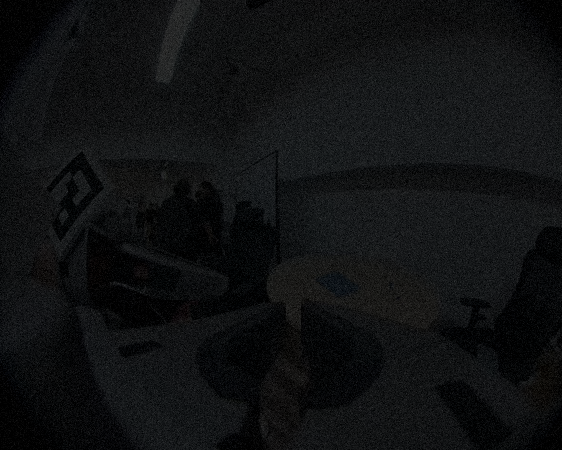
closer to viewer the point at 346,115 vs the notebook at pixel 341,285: The notebook at pixel 341,285.
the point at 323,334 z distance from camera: 74 millimeters.
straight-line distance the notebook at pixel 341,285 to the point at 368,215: 781 millimeters.
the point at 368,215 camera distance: 1162 millimeters.
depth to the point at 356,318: 70 millimeters.
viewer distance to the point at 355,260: 1053 millimeters.
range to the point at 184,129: 2400 millimeters.
